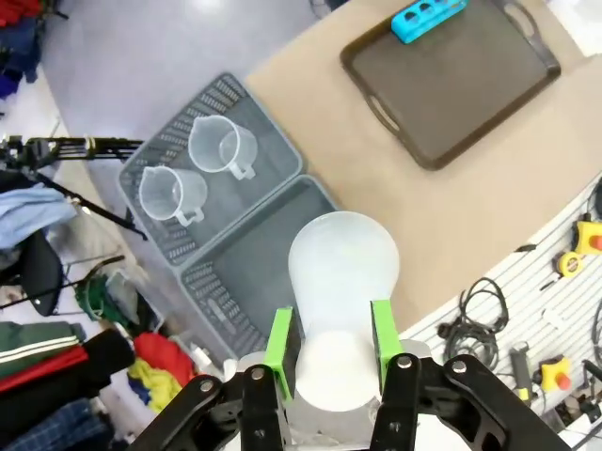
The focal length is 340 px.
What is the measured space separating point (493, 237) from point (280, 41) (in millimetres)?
1377

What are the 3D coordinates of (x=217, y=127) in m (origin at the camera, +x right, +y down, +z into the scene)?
(-0.153, -0.185, 0.579)

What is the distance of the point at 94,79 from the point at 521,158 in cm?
223.4

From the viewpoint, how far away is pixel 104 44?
1672 millimetres

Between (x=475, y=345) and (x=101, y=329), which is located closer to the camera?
(x=475, y=345)

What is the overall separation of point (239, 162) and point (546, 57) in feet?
2.143

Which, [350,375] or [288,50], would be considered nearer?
[350,375]

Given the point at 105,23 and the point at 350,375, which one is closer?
the point at 350,375

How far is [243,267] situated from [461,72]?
581 mm

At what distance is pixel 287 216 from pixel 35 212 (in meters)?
1.625

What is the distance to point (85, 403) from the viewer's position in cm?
100.3

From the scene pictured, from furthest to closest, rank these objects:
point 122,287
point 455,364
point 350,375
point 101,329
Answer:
point 101,329
point 122,287
point 350,375
point 455,364

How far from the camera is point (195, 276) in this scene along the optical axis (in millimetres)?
624

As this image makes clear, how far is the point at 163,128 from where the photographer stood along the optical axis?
0.549 m

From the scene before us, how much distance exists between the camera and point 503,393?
8.0 cm

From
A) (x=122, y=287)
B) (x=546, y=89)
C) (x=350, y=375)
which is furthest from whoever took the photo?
(x=122, y=287)

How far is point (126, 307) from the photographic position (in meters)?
1.634

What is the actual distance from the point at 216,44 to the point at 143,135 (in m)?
0.632

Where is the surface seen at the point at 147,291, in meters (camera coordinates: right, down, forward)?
(-0.835, 0.325, 1.676)

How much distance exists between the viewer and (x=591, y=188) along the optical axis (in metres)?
0.642

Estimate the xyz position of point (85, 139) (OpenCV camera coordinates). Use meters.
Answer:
(-0.797, -0.333, 1.038)

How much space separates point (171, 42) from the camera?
1589mm

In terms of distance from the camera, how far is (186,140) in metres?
0.645
